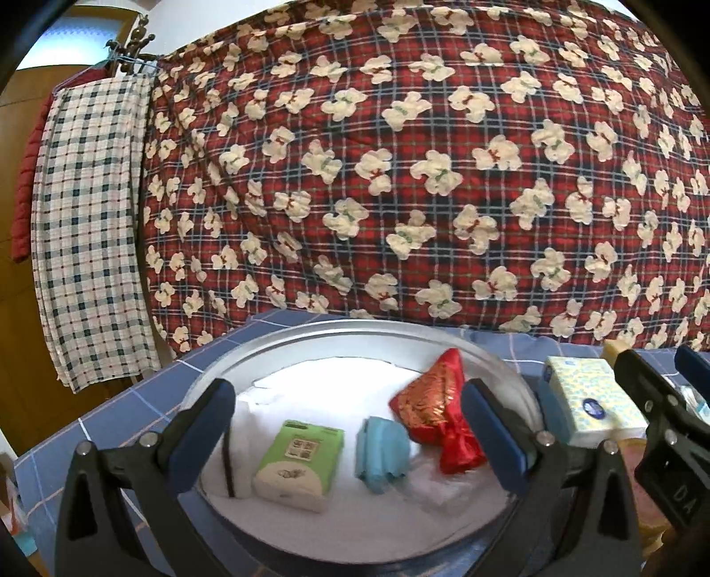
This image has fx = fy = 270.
the depth at the round metal basin at x=310, y=336 (m)?
0.311 m.
Give me the range from the camera to the point at x=382, y=448. [m]
0.182 m.
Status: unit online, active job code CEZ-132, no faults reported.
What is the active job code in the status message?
CEZ-132
Can you tell how far the point at x=345, y=185 is from the camera (m)?
0.417 m.
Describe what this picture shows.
A robot gripper is positioned over a round metal basin holding a few small items, on a blue checked cloth in front of a red plaid curtain with pale bear-shaped prints.
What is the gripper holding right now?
The gripper doesn't appear to be holding anything.
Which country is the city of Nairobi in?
Nairobi is in Kenya.
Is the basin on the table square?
No, the basin is round.
